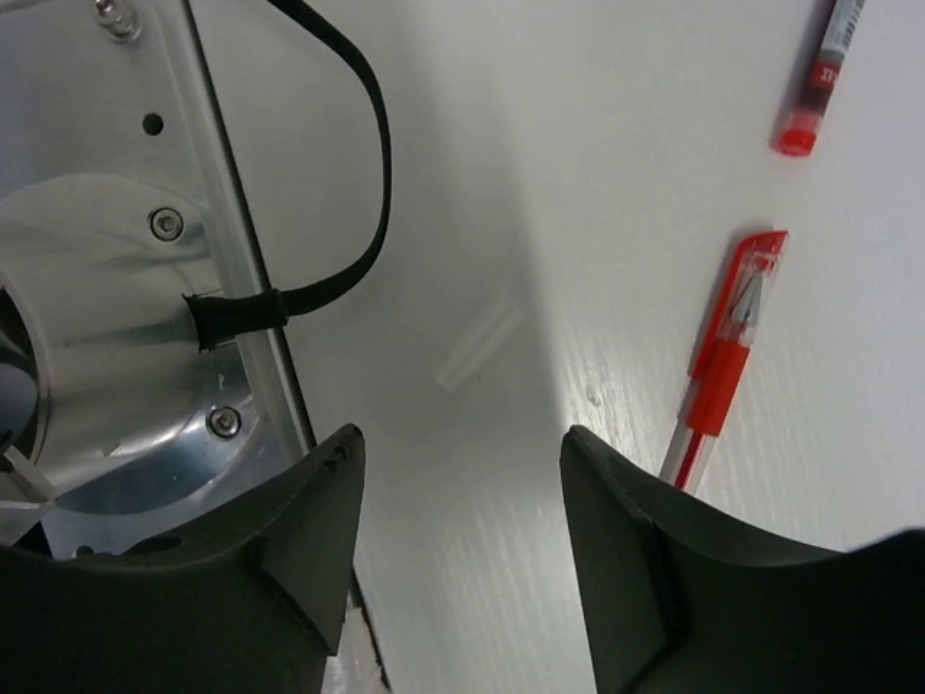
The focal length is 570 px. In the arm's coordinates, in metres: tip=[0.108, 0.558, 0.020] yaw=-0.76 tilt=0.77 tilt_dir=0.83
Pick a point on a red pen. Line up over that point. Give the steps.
Red pen: at (720, 360)
Where the gripper would land: (464, 417)
Error right in the image ≈ 0.078 m
Error up in the image ≈ 0.019 m
Image right, in the arm's axes = (cos(yaw), sin(yaw)) = (cos(-0.76), sin(-0.76)) = (0.725, -0.689)
Image up, in the arm's axes = (-sin(yaw), cos(yaw)) = (0.689, 0.725)
Move = error right × image right + error up × image up = 0.078 × (0.725, -0.689) + 0.019 × (0.689, 0.725) = (0.070, -0.040) m
Goal = tip + move = (0.108, 0.558) + (0.070, -0.040) = (0.178, 0.518) m
Distance to move = √(0.070² + (-0.040)²) = 0.081 m
Lined up before moving (within 0.02 m)? 0.081 ≥ 0.02, so no
